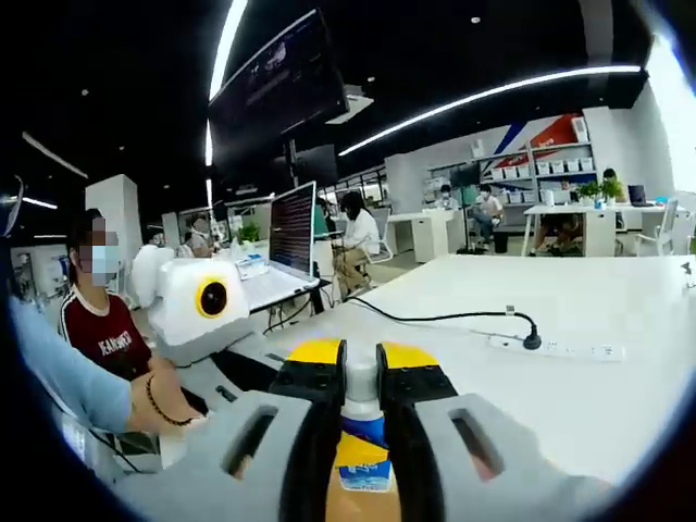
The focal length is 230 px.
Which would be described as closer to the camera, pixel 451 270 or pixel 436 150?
pixel 451 270

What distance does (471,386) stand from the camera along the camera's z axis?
27.0 cm

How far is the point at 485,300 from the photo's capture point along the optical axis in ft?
1.74

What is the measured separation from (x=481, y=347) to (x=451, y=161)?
216.54 inches

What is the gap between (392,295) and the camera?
71.2cm

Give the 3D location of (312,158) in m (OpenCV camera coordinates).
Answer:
(-0.423, -0.789, 2.008)

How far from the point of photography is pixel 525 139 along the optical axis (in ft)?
12.03

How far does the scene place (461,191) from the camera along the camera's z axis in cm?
351.0

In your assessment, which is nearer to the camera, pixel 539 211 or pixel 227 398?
pixel 227 398

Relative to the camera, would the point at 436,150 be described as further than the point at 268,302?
Yes

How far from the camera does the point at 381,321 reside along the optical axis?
55.7cm

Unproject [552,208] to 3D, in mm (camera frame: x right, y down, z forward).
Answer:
(2431, -439, 2097)

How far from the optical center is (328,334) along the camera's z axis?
1.735ft

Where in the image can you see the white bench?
(609,315)

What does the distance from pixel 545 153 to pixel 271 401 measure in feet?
17.94

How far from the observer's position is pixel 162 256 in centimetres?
11.7

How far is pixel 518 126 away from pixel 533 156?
0.78 m

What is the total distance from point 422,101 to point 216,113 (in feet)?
12.51
